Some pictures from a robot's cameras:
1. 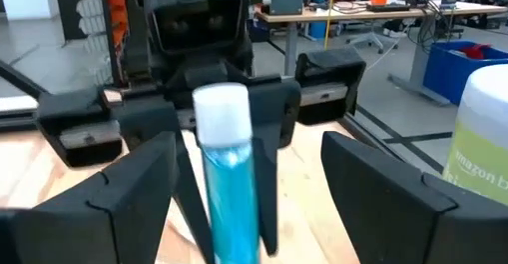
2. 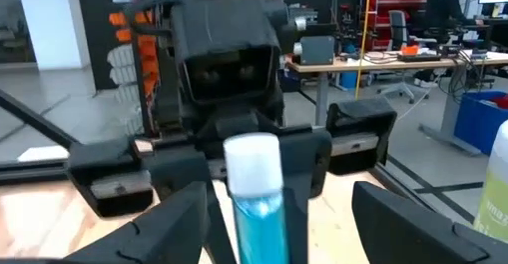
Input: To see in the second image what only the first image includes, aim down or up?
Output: down
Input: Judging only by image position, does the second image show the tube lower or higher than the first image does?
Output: lower
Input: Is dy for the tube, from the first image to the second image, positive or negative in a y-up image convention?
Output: negative
